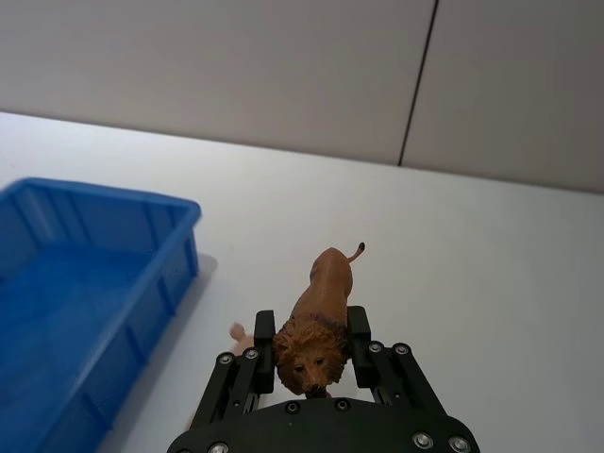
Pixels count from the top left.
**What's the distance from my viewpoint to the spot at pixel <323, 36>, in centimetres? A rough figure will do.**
45 cm

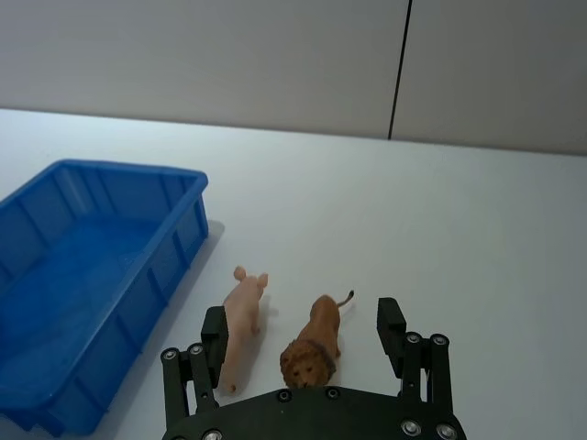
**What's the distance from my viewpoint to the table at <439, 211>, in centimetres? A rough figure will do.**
42 cm

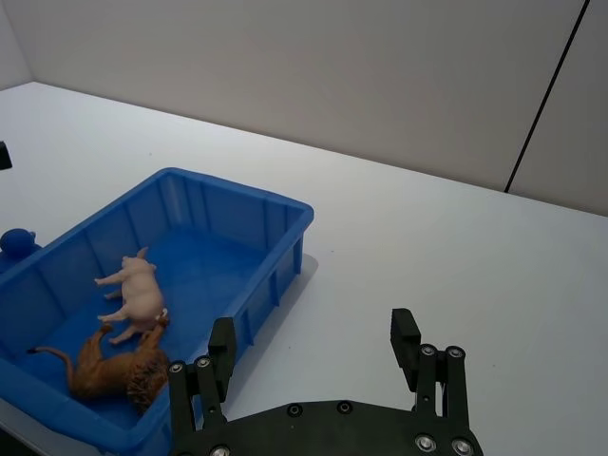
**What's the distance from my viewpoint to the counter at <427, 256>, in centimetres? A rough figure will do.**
41 cm

